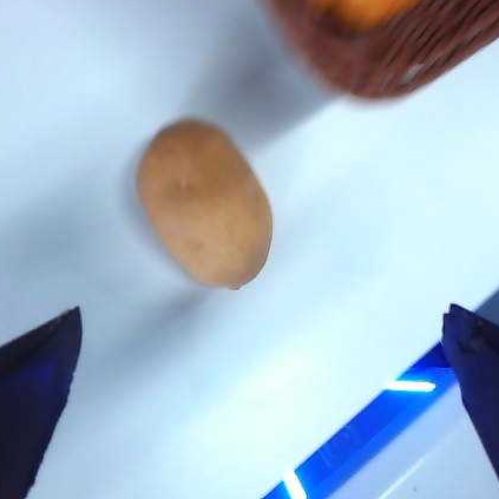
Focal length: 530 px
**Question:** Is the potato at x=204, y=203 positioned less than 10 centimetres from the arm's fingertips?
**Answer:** no

